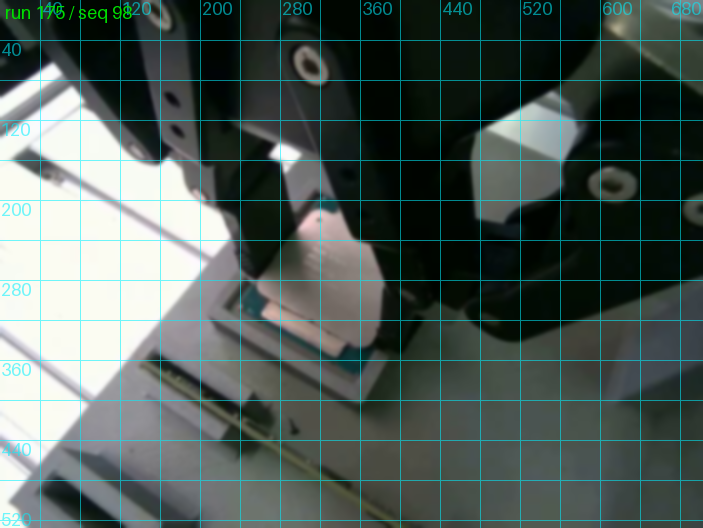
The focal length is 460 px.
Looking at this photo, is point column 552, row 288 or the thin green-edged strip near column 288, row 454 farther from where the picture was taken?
Between point column 552, row 288 and the thin green-edged strip near column 288, row 454, the one lying at greater depth is the thin green-edged strip near column 288, row 454.
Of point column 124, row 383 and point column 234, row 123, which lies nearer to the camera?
Of point column 124, row 383 and point column 234, row 123, the one in front from the camera's view is point column 234, row 123.
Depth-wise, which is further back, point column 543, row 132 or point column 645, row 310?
As for point column 543, row 132 and point column 645, row 310, the farther away is point column 543, row 132.
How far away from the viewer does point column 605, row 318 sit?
Looking through the camera, point column 605, row 318 is about 0.160 meters away.
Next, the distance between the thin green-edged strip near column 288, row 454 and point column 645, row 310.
A string stretched from the thin green-edged strip near column 288, row 454 to point column 645, row 310 would measure 0.134 meters.
